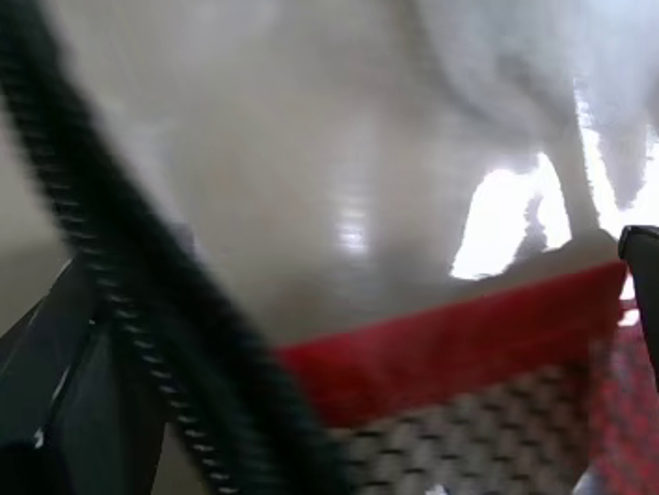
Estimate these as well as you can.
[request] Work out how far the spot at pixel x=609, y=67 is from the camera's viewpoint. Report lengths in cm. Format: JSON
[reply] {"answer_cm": 12.7}
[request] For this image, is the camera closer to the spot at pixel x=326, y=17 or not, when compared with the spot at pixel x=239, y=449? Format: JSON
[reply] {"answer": false}
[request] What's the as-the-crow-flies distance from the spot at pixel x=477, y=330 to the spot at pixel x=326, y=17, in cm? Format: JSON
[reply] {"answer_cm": 5.9}
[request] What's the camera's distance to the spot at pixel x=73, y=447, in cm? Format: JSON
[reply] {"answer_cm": 6.5}
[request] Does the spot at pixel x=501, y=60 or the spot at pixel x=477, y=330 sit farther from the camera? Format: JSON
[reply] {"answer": "spot at pixel x=501, y=60"}
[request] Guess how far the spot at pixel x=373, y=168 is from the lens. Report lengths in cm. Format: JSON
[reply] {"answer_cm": 11.8}
